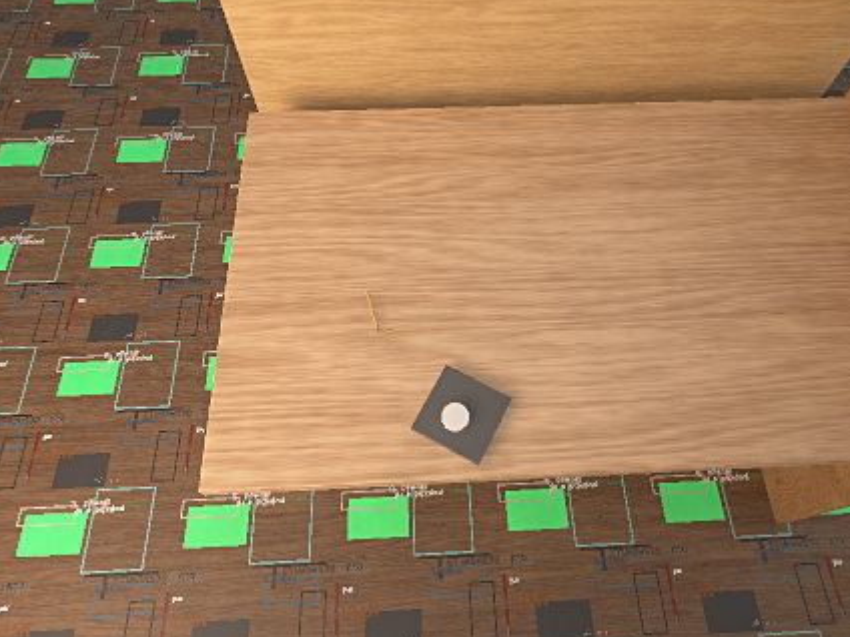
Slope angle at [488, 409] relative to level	0 deg
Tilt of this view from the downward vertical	24 deg
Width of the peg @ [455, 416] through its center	4.0 centimetres
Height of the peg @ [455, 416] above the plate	0.7 centimetres
